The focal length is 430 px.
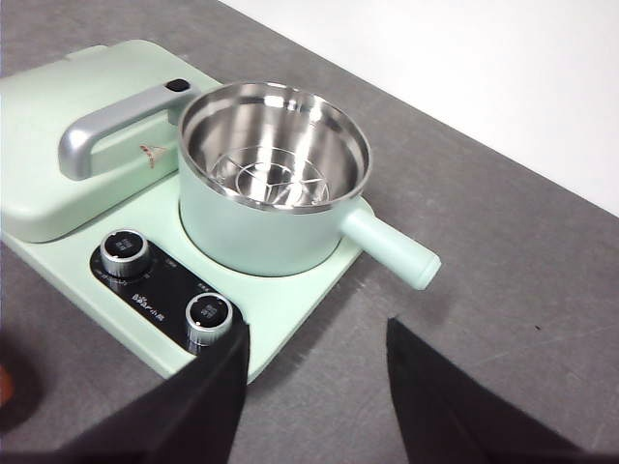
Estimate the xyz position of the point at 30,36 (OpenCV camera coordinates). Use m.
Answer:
(-0.403, -0.274, 0.612)

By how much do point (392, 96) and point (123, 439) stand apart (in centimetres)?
73.7

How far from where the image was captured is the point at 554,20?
0.571m

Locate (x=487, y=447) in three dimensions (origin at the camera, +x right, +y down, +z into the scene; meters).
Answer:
(0.026, 0.033, 0.067)

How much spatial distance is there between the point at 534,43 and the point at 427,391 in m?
0.648

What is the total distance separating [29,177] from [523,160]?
654 mm

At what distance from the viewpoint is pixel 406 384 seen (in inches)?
3.93

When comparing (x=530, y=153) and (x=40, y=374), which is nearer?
(x=40, y=374)

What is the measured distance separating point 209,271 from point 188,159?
9.5 cm

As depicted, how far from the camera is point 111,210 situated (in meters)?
0.371

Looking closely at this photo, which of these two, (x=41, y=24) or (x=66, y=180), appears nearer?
(x=66, y=180)

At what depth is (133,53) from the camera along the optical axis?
1.574 ft

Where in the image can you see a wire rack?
[267,178]

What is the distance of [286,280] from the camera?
14.53 inches

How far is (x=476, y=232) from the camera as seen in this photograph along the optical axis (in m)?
0.557

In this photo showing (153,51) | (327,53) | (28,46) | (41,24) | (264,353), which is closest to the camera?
(264,353)

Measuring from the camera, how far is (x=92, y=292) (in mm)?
322

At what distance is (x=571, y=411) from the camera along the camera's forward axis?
416 mm
